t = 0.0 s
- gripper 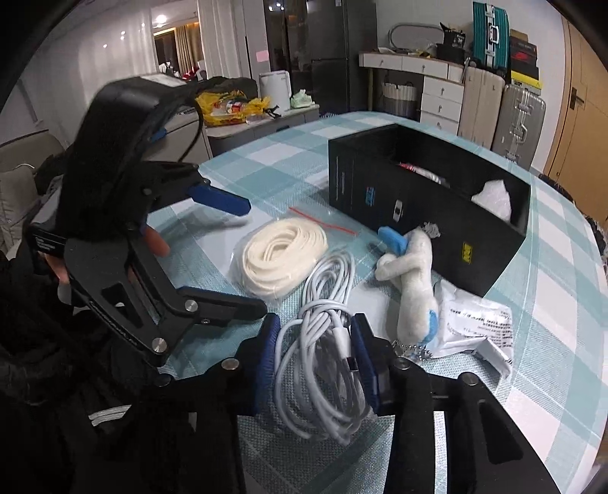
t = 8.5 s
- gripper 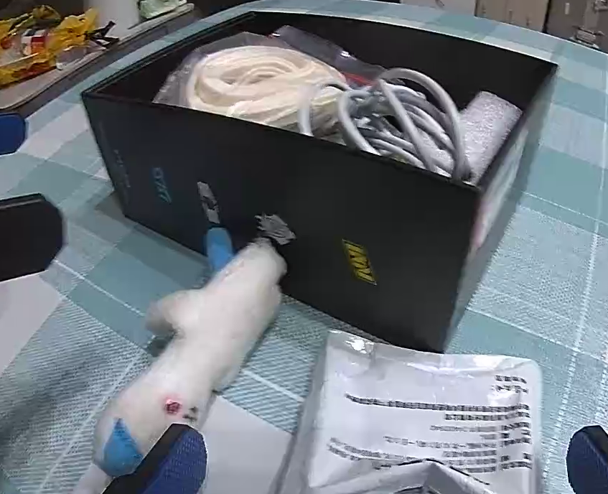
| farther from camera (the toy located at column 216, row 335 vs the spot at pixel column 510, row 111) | The spot at pixel column 510, row 111 |
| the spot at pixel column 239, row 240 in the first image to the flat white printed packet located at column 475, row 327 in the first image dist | 0.22 m |
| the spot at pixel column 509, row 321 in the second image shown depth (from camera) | 0.15 m |
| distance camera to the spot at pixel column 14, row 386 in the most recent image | 0.16 m |
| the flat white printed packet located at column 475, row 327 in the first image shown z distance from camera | 0.13 m |
